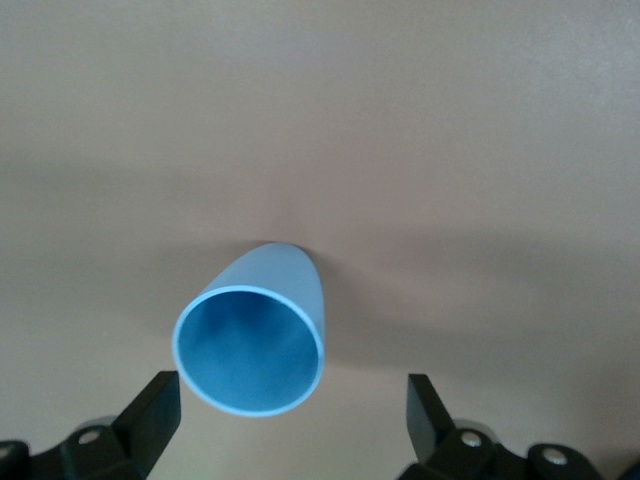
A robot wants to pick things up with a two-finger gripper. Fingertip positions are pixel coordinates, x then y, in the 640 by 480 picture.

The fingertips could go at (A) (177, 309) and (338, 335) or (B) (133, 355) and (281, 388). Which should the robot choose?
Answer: A

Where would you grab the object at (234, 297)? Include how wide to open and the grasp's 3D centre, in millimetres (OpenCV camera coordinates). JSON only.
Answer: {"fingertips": [[181, 295], [331, 358]], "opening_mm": 90, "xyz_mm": [-36, 47, 214]}

